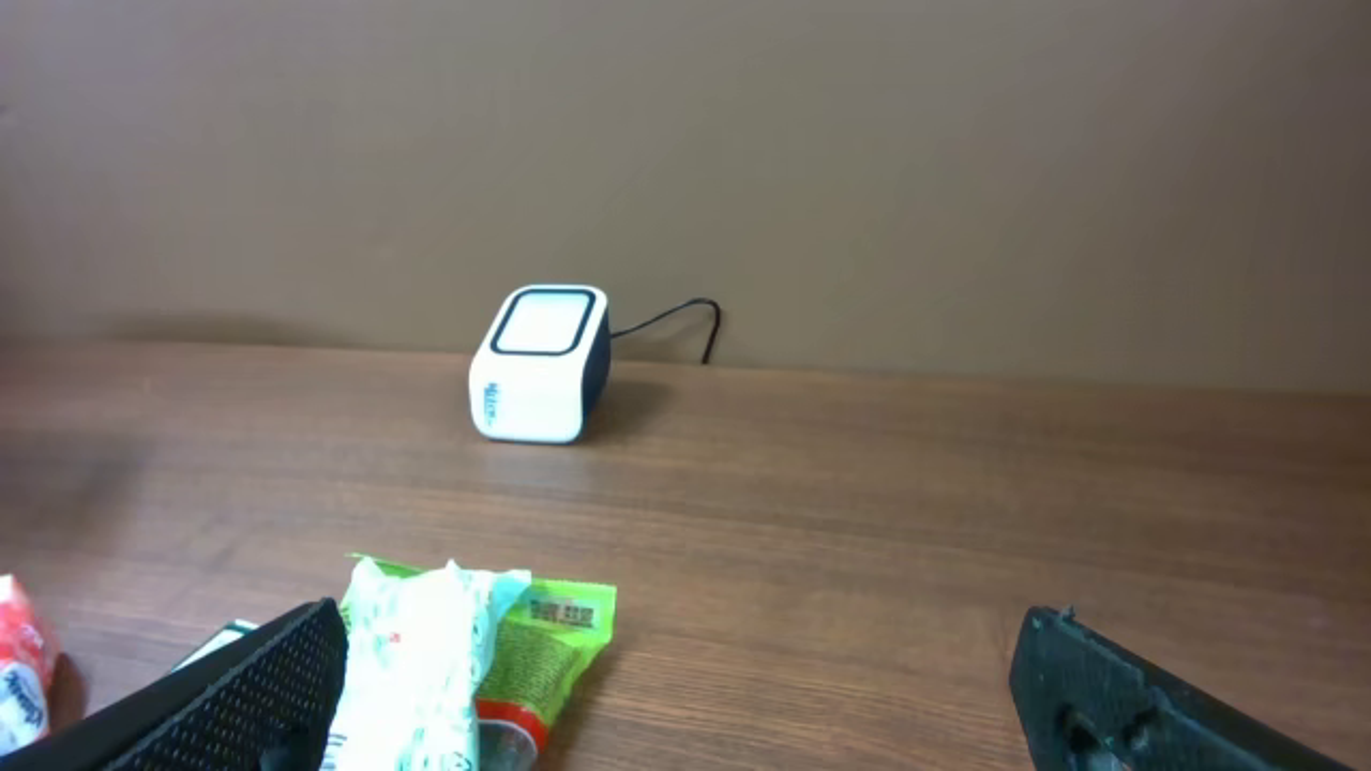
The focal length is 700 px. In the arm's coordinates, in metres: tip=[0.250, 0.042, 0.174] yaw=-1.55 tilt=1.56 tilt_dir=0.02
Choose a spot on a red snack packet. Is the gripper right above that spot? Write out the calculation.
Red snack packet: at (35, 639)
Where the gripper would land: below the picture
Offset right in the picture ≈ -0.304 m
Offset up in the picture ≈ 0.162 m
Picture right, in the arm's axes = (cos(yaw), sin(yaw)) = (cos(-1.55), sin(-1.55)) = (0.021, -1.000)
Picture up, in the arm's axes = (-sin(yaw), cos(yaw)) = (1.000, 0.021)
Move = offset right · picture right + offset up · picture up = -0.304 · (0.021, -1.000) + 0.162 · (1.000, 0.021) = (0.156, 0.307) m
Target = tip + move = (0.250, 0.042) + (0.156, 0.307) = (0.406, 0.349) m
Distance to move = √(0.156² + 0.307²) = 0.344 m
Lined up (within 0.02 m)? 0.344 ≥ 0.02, so no
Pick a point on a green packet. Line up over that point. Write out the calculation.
Green packet: at (553, 635)
Where the gripper would land: below the picture
Offset right in the picture ≈ -0.066 m
Offset up in the picture ≈ 0.166 m
Picture right, in the arm's axes = (cos(yaw), sin(yaw)) = (cos(-1.55), sin(-1.55)) = (0.021, -1.000)
Picture up, in the arm's axes = (-sin(yaw), cos(yaw)) = (1.000, 0.021)
Move = offset right · picture right + offset up · picture up = -0.066 · (0.021, -1.000) + 0.166 · (1.000, 0.021) = (0.165, 0.069) m
Target = tip + move = (0.250, 0.042) + (0.165, 0.069) = (0.415, 0.111) m
Distance to move = √(0.165² + 0.069²) = 0.179 m
Lined up before the move (within 0.02 m)? 0.179 ≥ 0.02, so no
